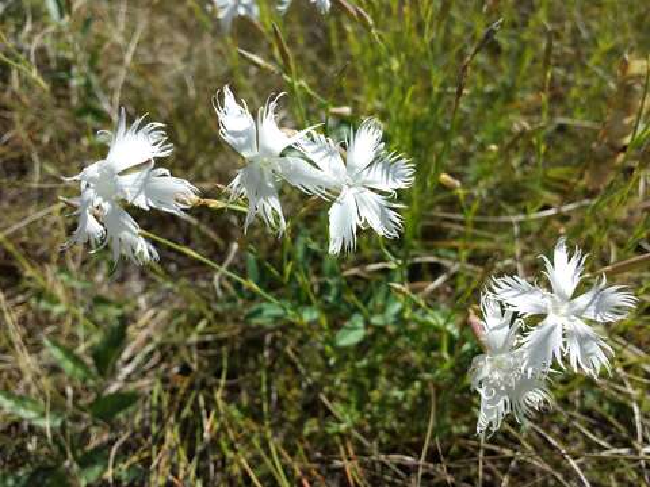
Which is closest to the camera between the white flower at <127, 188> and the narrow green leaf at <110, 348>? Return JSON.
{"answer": "white flower"}
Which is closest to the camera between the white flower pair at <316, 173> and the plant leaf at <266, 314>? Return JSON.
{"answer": "white flower pair"}
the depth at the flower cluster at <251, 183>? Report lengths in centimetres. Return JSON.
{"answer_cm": 25.1}
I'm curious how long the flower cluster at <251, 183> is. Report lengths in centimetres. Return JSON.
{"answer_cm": 8.1}
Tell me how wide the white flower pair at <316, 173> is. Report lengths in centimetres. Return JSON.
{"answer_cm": 4.5}
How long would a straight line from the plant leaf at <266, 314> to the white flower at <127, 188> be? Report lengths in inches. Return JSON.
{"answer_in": 3.4}
